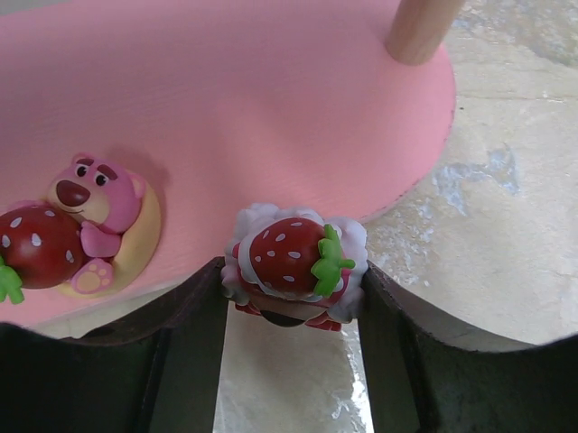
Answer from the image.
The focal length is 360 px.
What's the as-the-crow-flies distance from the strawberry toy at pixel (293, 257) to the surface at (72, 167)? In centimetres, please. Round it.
Estimated: 11 cm.
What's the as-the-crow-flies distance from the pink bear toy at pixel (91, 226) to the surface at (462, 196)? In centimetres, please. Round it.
Estimated: 20 cm.
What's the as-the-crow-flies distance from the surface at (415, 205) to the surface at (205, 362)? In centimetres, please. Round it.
Estimated: 16 cm.
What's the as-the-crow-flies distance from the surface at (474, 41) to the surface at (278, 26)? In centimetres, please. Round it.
Estimated: 14 cm.
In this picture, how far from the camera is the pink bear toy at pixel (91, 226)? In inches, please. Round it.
Approximately 5 in.
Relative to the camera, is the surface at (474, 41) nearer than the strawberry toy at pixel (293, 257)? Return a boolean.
False
